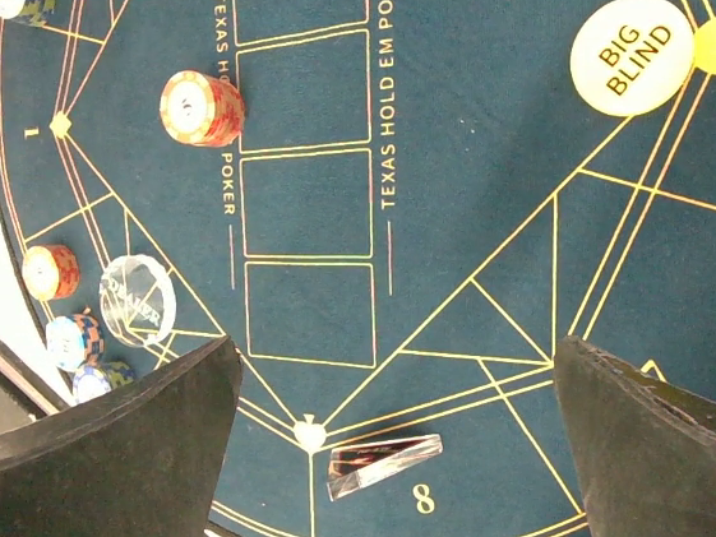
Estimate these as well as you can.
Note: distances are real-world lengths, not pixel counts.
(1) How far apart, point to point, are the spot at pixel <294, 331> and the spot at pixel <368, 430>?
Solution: ~7.4 cm
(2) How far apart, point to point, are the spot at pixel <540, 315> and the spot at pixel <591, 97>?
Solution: ~10.5 cm
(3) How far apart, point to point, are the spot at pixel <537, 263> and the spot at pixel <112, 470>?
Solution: ~22.2 cm
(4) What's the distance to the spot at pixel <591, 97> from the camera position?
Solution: ~24.3 cm
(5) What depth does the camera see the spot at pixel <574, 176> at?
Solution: ~25.4 cm
